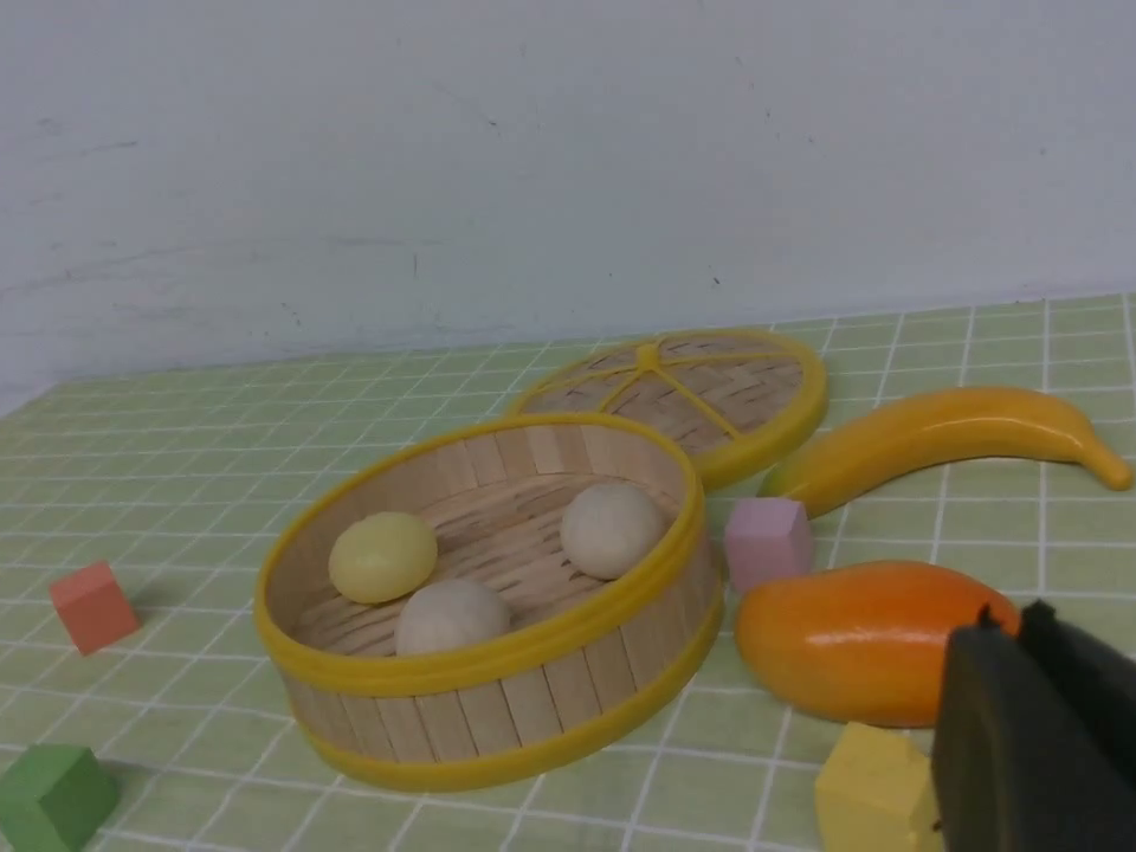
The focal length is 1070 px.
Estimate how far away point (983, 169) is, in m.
0.724
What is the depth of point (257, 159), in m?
0.913
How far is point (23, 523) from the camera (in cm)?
86.2
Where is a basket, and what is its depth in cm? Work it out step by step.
Location: (456, 720)
Opposite edges: (285, 685), (704, 521)
Size in pixels = sqrt((704 - 285)^2 + (685 - 521)^2) = 450 px
Real size: about 20.2 cm
Depth = focal length * real size / size in pixels = 1070 * 20.2 / 450 = 48.0 cm
